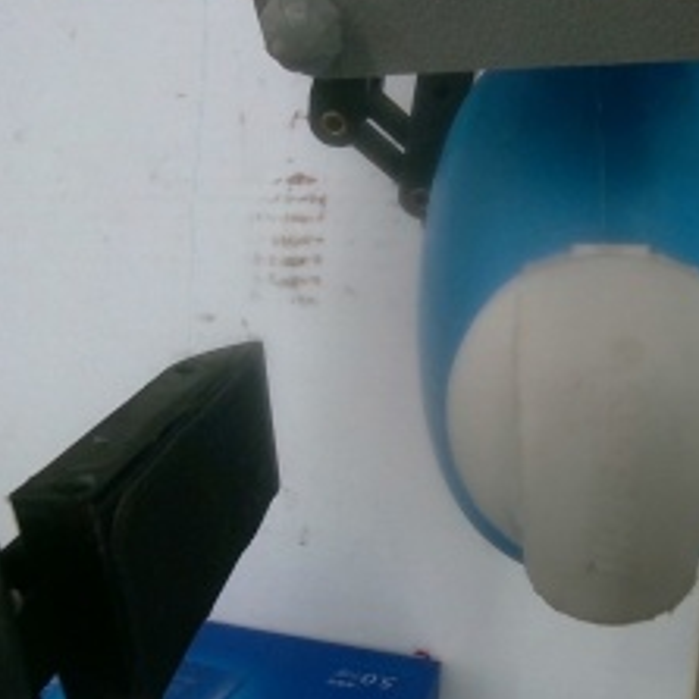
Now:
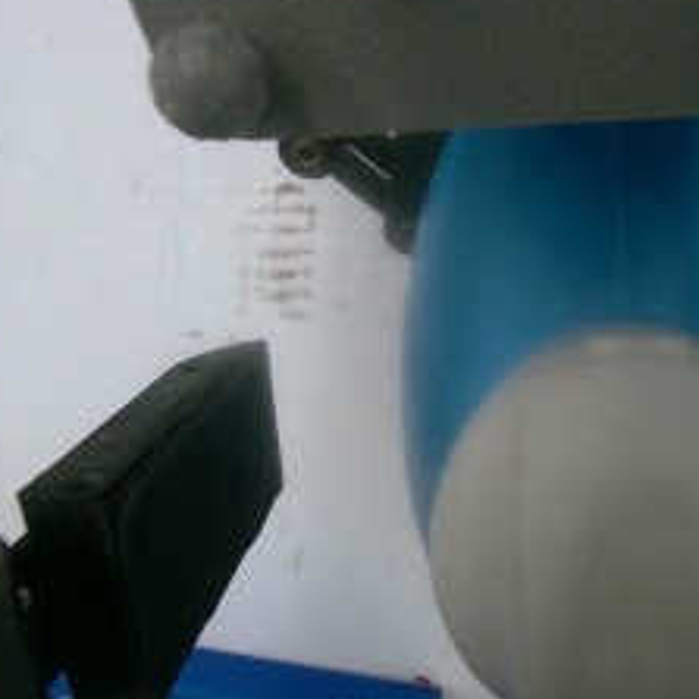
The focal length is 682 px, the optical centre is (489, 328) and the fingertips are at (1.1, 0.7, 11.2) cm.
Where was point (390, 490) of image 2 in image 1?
[391, 471]
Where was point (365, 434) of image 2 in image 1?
[370, 416]
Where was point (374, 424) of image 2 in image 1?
[379, 407]
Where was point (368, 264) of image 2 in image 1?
[375, 252]
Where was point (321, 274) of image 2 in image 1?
[330, 261]
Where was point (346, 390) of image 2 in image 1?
[352, 373]
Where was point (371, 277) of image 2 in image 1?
[378, 265]
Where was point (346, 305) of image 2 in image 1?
[354, 291]
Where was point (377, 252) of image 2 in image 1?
[384, 240]
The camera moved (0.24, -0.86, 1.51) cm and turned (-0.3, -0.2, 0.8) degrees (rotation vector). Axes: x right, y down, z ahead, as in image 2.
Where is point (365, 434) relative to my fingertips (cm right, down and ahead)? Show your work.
Same point in image 1: (370, 416)
Lens distortion: small
With the camera's turn undone = (370, 416) rotated by (0.3, 0.2, -0.8) degrees = (374, 414)
Disparity in y = 414 - 434 = -20 px
Pixels from centre = 414 - 328 = 86 px
Depth = (focal length * move down - pixels from centre * move ahead) / disparity = (682 * (-0.86) - 86 * 1.51) / (-20) = (-586.52 - 129.86) / (-20) = -716.38 / (-20) = 35.8 cm
Right of the camera = (x - centre x) * depth / focal length = (365 - 489) * 35.8 / 682 = -6.5 cm
Down from the camera = (y - centre y) * depth / focal length = (434 - 328) * 35.8 / 682 = 5.6 cm
Offset = (right, down, depth) - fingertips = (-6.5, 5.6, 35.8) - (1.1, 0.7, 11.2) = (-7.6, 4.9, 24.6) cm
Between the fingers? no
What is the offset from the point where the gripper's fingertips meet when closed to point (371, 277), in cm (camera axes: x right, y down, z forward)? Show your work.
Same point in image 1: (378, 265)
Lens distortion: small
With the camera's turn undone = (378, 265) rotated by (0.3, 0.2, -0.8) degrees = (379, 263)
Disparity in y = 263 - 277 = -14 px
Pixels from centre = 263 - 328 = -65 px
Depth = (focal length * move down - pixels from centre * move ahead) / disparity = (682 * (-0.86) - (-65) * 1.51) / (-14) = (-586.52 - (-98.15)) / (-14) = -488.37 / (-14) = 34.9 cm
Right of the camera = (x - centre x) * depth / focal length = (371 - 489) * 34.9 / 682 = -6.0 cm
Down from the camera = (y - centre y) * depth / focal length = (277 - 328) * 34.9 / 682 = -2.6 cm
Offset = (right, down, depth) - fingertips = (-6.0, -2.6, 34.9) - (1.1, 0.7, 11.2) = (-7.1, -3.3, 23.7) cm
Between the fingers? no
